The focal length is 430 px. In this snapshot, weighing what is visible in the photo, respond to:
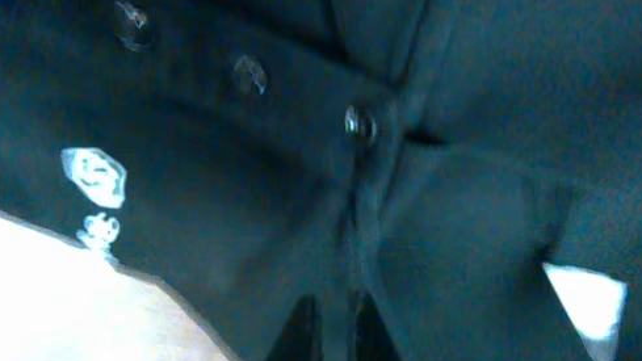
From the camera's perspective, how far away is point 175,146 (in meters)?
0.165

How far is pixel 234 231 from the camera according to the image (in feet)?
0.537

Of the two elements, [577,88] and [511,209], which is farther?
[511,209]

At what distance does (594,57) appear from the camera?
0.138 meters

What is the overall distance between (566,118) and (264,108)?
0.110 m

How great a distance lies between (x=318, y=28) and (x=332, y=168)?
0.173ft

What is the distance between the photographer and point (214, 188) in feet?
0.537

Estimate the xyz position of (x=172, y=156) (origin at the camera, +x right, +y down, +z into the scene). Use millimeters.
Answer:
(-57, -9, 165)

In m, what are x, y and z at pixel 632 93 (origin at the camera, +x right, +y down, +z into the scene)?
(0.104, -0.029, 0.140)

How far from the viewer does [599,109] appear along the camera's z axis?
0.144 metres

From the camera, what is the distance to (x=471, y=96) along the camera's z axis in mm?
151

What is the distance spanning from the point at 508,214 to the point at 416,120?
52 millimetres

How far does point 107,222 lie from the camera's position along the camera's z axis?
0.170m

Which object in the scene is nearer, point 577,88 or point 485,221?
point 577,88

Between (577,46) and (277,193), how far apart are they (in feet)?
0.380

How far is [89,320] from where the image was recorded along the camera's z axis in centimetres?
20.9

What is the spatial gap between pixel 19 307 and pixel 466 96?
0.765 feet

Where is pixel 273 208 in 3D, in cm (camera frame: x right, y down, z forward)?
(-1.8, 1.0, 16.4)

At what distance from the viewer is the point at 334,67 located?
15.8 centimetres

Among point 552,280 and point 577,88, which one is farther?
point 552,280

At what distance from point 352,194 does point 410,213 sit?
2.4cm
